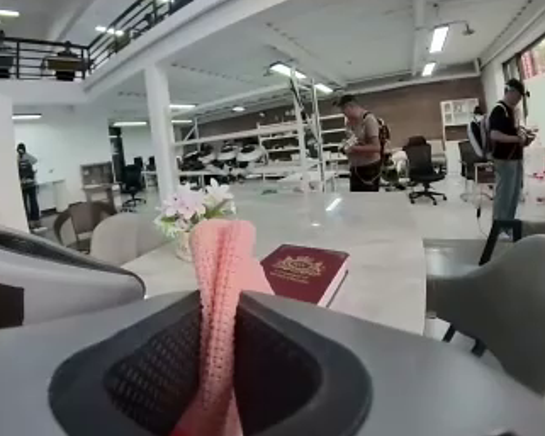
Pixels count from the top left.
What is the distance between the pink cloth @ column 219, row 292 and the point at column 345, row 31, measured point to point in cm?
436 centimetres
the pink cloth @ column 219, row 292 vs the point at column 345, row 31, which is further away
The point at column 345, row 31
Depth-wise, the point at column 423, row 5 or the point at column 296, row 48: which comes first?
The point at column 423, row 5
